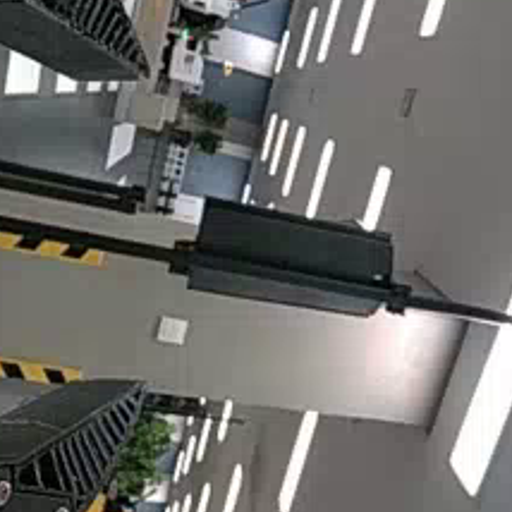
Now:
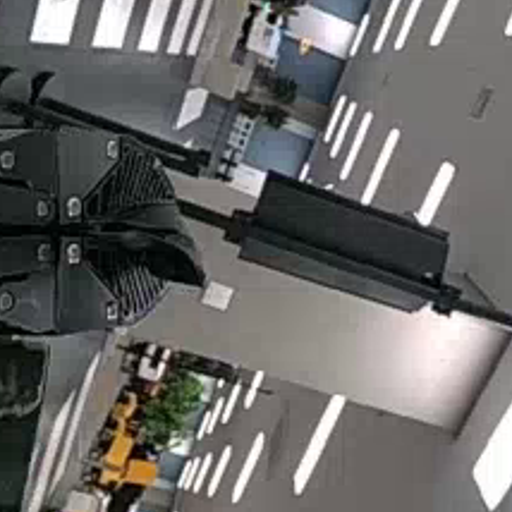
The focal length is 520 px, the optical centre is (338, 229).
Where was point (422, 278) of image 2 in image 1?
[372, 281]
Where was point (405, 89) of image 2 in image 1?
[333, 100]
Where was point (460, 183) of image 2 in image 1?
[398, 184]
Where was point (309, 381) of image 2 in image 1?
[282, 400]
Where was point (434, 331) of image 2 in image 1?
[393, 331]
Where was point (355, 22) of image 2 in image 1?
[276, 40]
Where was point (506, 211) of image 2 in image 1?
[445, 205]
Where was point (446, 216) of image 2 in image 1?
[389, 218]
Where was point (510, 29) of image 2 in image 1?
[424, 32]
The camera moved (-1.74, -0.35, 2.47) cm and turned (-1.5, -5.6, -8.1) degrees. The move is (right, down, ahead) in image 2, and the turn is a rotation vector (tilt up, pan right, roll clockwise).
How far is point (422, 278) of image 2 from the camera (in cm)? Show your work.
In image 1: (372, 281)
Lens distortion: small
Without the rotation = (372, 281) rotated by (1.5, 5.6, 8.1) degrees = (416, 276)
Shift in x = 416 - 422 = -6 px, too small to triangulate
Estimated depth: about 180.5 cm
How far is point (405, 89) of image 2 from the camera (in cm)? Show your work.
In image 1: (333, 100)
Lens distortion: small
Without the rotation = (333, 100) rotated by (1.5, 5.6, 8.1) degrees = (403, 89)
Shift in x = 403 - 405 = -2 px, too small to triangulate
Estimated depth: about 676.0 cm
